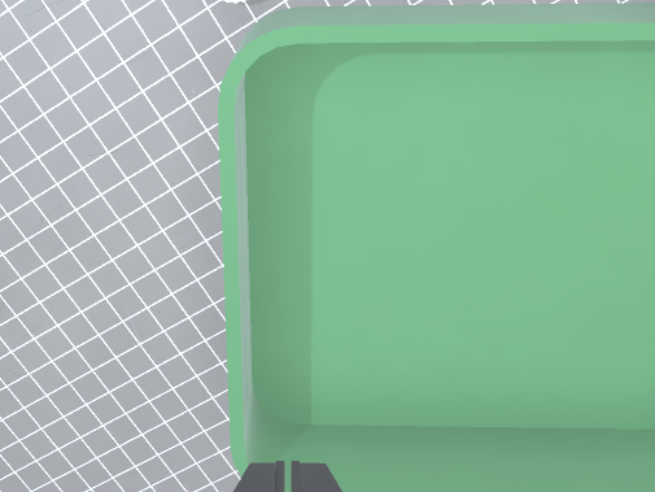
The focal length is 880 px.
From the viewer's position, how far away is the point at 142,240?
1.423ft

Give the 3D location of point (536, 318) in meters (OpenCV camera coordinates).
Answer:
(0.105, 0.037, 0.450)

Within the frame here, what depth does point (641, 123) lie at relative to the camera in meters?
0.41

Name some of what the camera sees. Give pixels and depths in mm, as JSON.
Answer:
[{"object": "bin", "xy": [524, 252], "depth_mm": 437}]

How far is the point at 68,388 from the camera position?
465 mm

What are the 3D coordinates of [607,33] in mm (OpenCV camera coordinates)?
(105, -80, 340)

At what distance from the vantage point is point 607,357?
459 mm

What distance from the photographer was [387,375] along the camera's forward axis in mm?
461

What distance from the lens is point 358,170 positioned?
0.42 m

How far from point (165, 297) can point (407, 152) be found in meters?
0.14

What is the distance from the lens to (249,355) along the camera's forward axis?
44.2 cm

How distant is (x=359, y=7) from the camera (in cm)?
39.0
